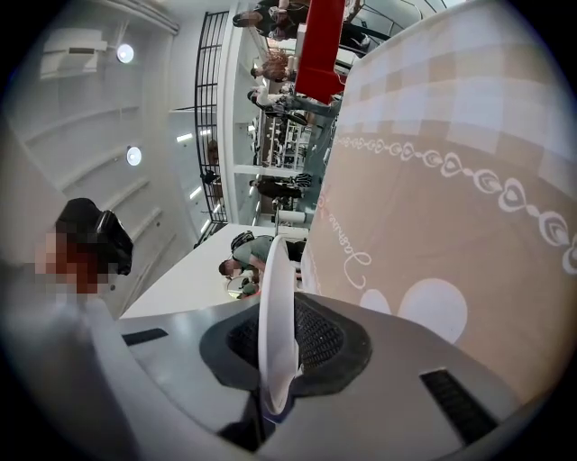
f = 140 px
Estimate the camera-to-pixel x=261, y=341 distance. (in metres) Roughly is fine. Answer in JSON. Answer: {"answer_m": 0.1}
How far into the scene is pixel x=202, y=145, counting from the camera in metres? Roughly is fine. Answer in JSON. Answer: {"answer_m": 3.8}
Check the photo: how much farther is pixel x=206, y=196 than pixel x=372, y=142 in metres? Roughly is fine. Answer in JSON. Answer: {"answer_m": 4.6}
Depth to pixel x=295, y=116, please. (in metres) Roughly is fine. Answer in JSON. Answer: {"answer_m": 2.1}
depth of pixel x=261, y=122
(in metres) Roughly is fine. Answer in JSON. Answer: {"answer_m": 3.3}
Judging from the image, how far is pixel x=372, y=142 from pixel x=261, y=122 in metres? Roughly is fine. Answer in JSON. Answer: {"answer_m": 4.3}
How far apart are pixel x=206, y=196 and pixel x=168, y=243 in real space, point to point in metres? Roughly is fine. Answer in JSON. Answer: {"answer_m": 3.3}
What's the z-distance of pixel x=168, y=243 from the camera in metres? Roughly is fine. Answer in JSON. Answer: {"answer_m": 5.3}
